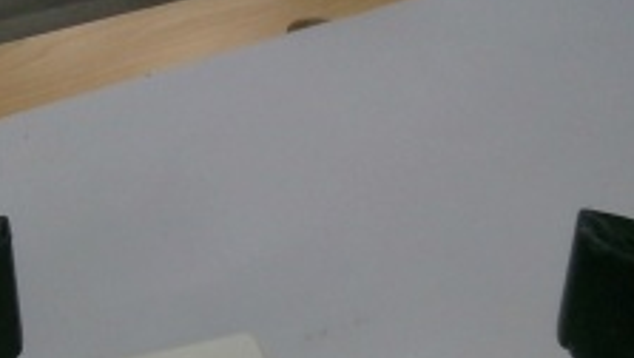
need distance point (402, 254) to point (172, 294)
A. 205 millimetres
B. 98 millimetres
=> B
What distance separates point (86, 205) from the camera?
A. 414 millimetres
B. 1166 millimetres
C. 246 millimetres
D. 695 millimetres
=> C
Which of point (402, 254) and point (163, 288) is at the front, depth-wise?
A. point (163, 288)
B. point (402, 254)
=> A
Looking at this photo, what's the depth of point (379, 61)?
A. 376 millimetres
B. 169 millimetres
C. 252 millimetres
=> A
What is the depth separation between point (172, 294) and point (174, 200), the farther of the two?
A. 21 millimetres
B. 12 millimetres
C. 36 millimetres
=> C
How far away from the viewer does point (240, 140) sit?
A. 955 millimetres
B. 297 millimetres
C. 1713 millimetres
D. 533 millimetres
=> B
